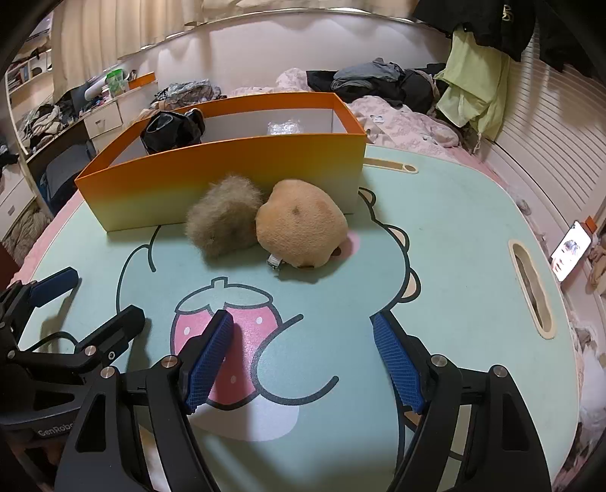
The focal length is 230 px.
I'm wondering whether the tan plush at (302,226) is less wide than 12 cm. Yes.
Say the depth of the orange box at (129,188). Approximately 13.7 cm.
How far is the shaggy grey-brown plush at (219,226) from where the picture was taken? Approximately 12.7 cm.
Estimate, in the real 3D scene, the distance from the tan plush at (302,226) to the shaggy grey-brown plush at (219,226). Approximately 4.7 cm.
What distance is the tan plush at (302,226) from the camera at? Approximately 12.4 cm.
